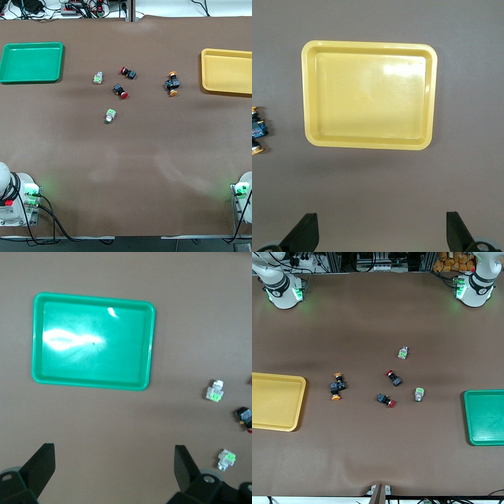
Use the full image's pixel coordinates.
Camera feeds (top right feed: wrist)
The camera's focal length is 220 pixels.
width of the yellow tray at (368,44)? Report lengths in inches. About 13.0 inches
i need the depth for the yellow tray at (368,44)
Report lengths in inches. About 20.6 inches
